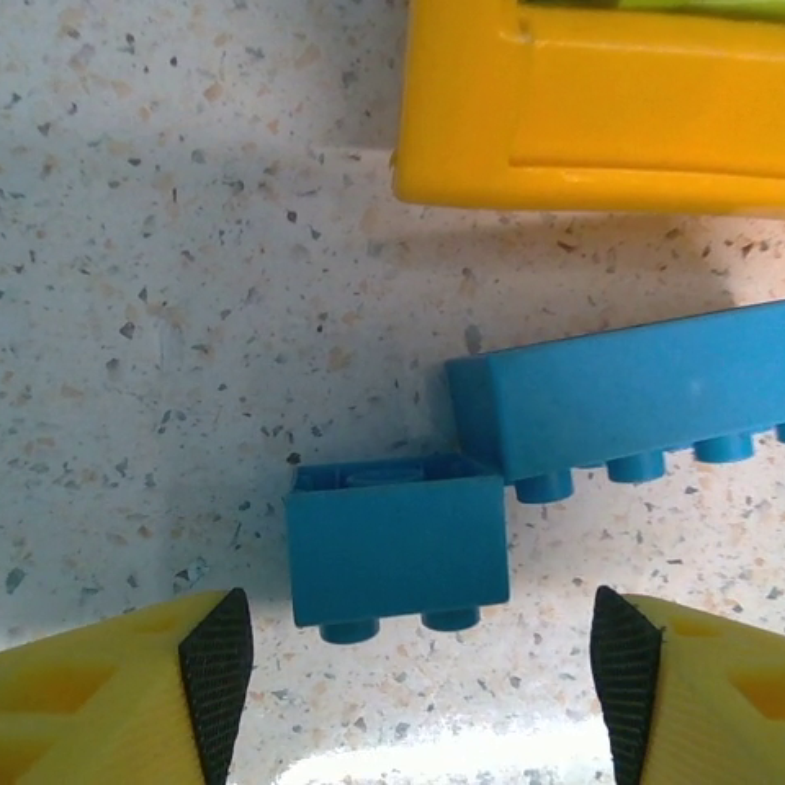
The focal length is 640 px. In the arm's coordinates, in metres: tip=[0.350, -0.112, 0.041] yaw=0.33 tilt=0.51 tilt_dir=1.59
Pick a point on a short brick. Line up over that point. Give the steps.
Short brick: pixel (398, 548)
Where the gripper would land: (422, 625)
Gap right in the image ~ -0.004 m
Gap up in the image ~ 0.012 m
Image right, in the arm's axes = (cos(yaw), sin(yaw)) = (cos(0.33), sin(0.33)) = (0.946, 0.324)
Image up, in the arm's axes = (-sin(yaw), cos(yaw)) = (-0.324, 0.946)
Move = gap right * image right + gap up * image up = -0.004 * (0.946, 0.324) + 0.012 * (-0.324, 0.946) = (-0.008, 0.010) m
New position = tip + move = (0.350, -0.112) + (-0.008, 0.010) = (0.342, -0.102) m
Distance to move = sqrt((-0.008)**2 + 0.010**2) = 0.013 m
Lined up before the move (within 0.02 m)? 0.013 < 0.02, so yes
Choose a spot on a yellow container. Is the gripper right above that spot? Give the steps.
Yellow container: pixel (676, 115)
Where the gripper would land: (422, 625)
Gap right in the image ~ 0.033 m
Gap up in the image ~ 0.073 m
Image right, in the arm's axes = (cos(yaw), sin(yaw)) = (cos(0.33), sin(0.33)) = (0.946, 0.324)
Image up, in the arm's axes = (-sin(yaw), cos(yaw)) = (-0.324, 0.946)
Move = gap right * image right + gap up * image up = 0.033 * (0.946, 0.324) + 0.073 * (-0.324, 0.946) = (0.008, 0.080) m
New position = tip + move = (0.350, -0.112) + (0.008, 0.080) = (0.358, -0.032) m
Distance to move = sqrt(0.008**2 + 0.080**2) = 0.080 m
Lined up (within 0.02 m)? 0.080 >= 0.02, so no
